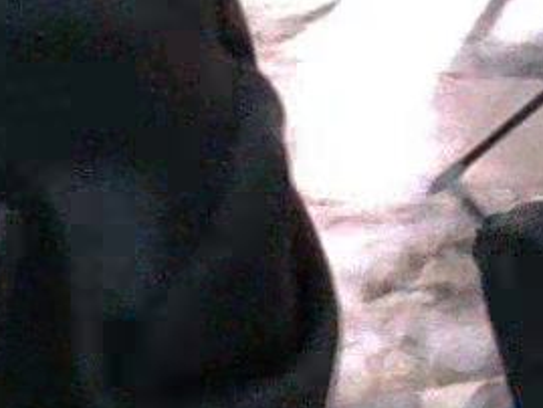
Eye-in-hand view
What's the depth to the spot at pixel column 372, row 374?
=> approximately 1.1 m
What's the camera's distance to the spot at pixel column 437, row 198?
=> approximately 1.4 m
distance from camera to the spot at pixel column 475, row 368?
=> approximately 1.2 m
What's the depth of the spot at pixel column 426, row 380 in this frame?
=> approximately 1.2 m
What distance separates the spot at pixel column 422, row 312 from the camera?
=> approximately 1.2 m
